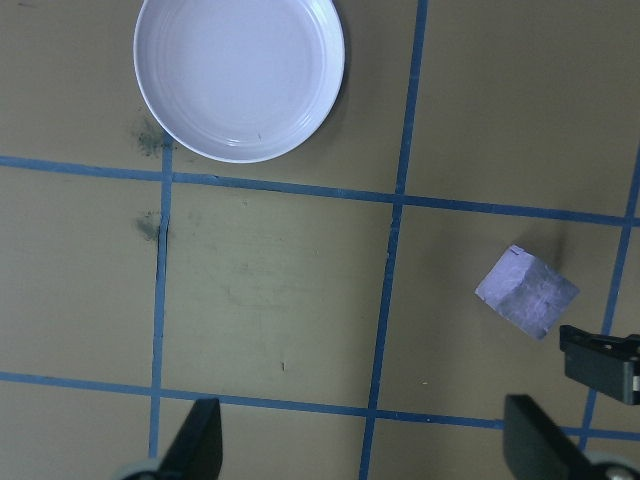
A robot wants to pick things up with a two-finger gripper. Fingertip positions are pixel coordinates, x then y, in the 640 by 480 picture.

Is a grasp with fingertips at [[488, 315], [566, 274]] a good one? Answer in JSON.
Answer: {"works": true}

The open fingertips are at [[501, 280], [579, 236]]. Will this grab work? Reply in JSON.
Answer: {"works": false, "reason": "finger_hits_object"}

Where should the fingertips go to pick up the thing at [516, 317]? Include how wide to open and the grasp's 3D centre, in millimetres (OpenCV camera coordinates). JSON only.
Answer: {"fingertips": [[505, 328], [543, 252]], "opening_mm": 85, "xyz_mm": [198, 54, 461]}

